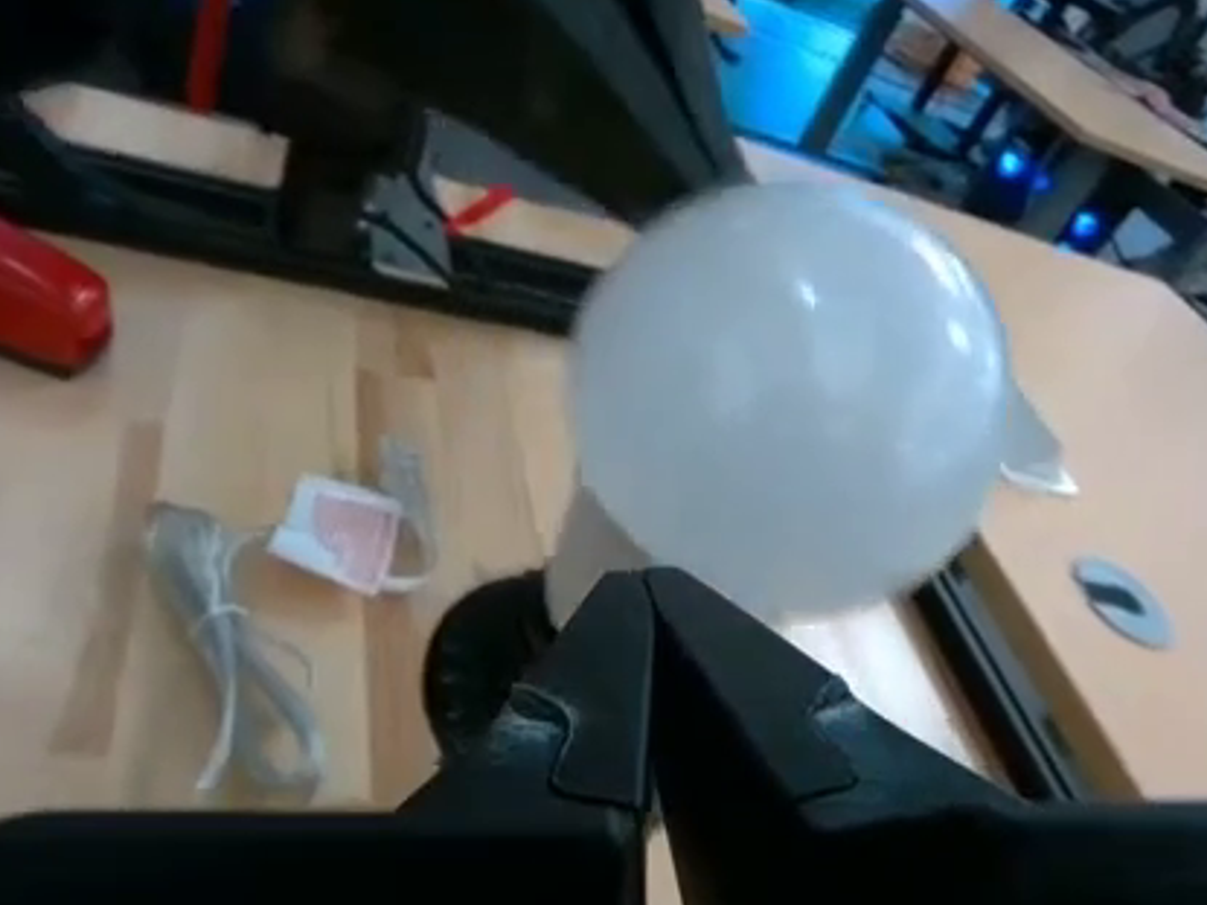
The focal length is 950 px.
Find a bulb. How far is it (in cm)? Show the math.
Position in the image: (792, 350)
Edge pixels: (571, 400), (1007, 400)
Span in the image = 1007 - 571 = 436 px
Real span ~ 5.4 cm
Depth = focal length * real span / span in the image = 950 * 5.4 / 436 = 11.8 cm
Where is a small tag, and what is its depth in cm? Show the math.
Position in the image: (338, 533)
Edge pixels: (289, 508), (394, 553)
Span in the image = sqrt((394 - 289)**2 + (553 - 508)**2) = 114 px
Real span ~ 5.3 cm
Depth = focal length * real span / span in the image = 950 * 5.3 / 114 = 44.2 cm
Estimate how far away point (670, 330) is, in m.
0.113
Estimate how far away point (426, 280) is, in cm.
59.5
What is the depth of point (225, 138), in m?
0.652
